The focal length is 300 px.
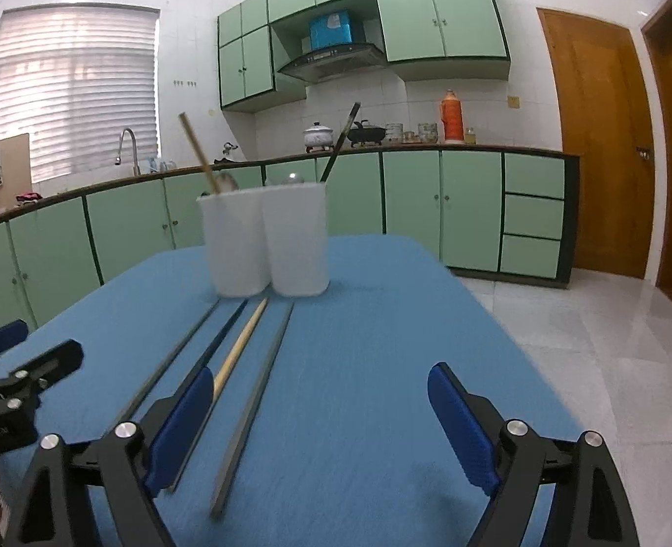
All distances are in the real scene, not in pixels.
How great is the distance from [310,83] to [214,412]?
2.765 m

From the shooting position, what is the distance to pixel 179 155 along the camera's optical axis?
6.636 feet

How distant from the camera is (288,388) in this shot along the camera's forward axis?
189mm

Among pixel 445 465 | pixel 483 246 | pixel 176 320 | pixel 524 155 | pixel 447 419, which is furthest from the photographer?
pixel 483 246

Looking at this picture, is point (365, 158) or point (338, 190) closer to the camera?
point (365, 158)

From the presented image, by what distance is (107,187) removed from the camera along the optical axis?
1145mm

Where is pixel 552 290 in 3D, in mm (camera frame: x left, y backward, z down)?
(-1271, -1435, 88)

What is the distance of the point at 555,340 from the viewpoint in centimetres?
100.3

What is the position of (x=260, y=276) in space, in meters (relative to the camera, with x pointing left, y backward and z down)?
(0.088, -0.348, 0.003)

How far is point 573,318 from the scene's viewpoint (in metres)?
1.129

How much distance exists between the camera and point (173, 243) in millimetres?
1552

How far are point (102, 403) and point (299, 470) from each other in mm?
158

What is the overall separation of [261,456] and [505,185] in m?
1.723

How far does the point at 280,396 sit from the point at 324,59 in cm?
221.8

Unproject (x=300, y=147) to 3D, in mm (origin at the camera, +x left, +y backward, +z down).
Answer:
(311, -2570, -1148)

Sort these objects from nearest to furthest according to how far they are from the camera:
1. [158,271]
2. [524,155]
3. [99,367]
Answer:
[99,367]
[158,271]
[524,155]

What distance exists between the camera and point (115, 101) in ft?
4.710

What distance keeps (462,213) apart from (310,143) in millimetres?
1224

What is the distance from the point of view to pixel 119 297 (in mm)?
370

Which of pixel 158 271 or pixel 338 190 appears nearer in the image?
pixel 158 271

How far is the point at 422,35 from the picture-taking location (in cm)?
138.4

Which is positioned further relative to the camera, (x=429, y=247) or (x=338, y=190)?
(x=338, y=190)
